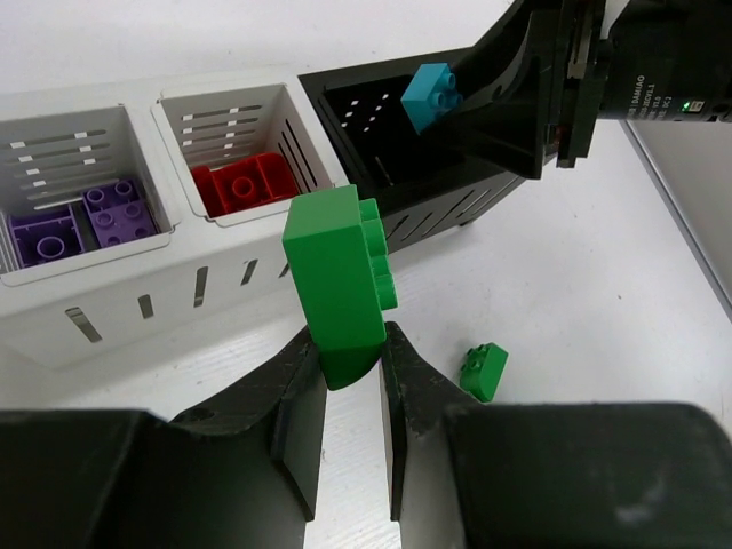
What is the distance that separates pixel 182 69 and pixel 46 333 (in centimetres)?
28.2

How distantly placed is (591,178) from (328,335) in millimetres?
552

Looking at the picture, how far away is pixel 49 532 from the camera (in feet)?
0.095

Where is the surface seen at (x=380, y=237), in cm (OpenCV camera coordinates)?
(0.3, -1.1, 11.4)

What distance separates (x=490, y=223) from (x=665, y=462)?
46.1cm

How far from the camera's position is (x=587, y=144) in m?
0.227

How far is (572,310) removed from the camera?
0.475 m

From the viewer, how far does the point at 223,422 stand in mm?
68

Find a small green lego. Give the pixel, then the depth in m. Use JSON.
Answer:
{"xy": [484, 372], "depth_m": 0.374}

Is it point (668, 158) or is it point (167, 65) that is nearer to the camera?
point (167, 65)

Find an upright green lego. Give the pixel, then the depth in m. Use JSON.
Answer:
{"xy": [335, 280], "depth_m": 0.111}

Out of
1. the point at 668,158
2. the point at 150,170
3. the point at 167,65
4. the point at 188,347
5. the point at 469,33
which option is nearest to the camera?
the point at 150,170

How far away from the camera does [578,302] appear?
0.482 metres

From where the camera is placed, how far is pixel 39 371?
287 mm

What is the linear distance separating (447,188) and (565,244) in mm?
275

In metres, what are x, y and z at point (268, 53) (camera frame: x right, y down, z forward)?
(-0.101, -0.226, 0.442)

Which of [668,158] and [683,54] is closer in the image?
[683,54]

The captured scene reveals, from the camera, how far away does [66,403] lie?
0.287m

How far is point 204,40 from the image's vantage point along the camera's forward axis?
0.419 metres
